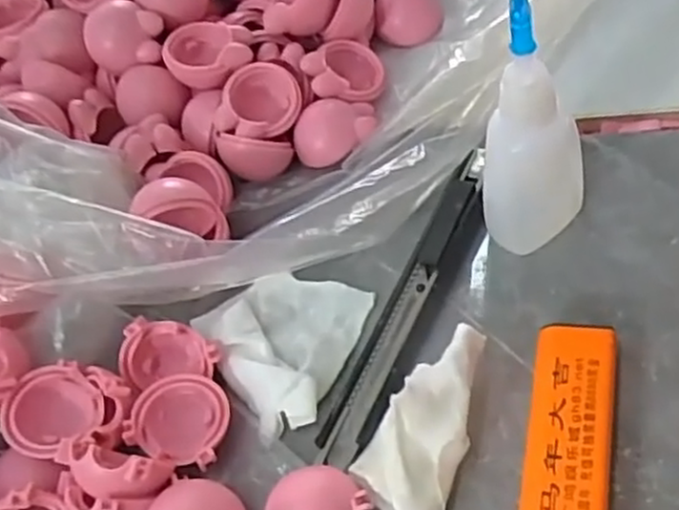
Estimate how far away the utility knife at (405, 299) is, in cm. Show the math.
Opposite edges: (483, 153), (317, 462)
True span parallel to the image plane ≈ 11.6 cm
Span in pixels = √((483 - 317)² + (462 - 153)²) = 351 px
Focal length ≈ 730 px
Distance = focal length × true span / span in pixels = 730 × 11.6 / 351 = 24.1 cm
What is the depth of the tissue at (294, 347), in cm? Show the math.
Opposite edges: (228, 384), (373, 293)
True span parallel to the image plane ≈ 5.7 cm
Span in pixels = √((373 - 228)² + (384 - 293)²) = 171 px
Distance = focal length × true span / span in pixels = 730 × 5.7 / 171 = 24.3 cm
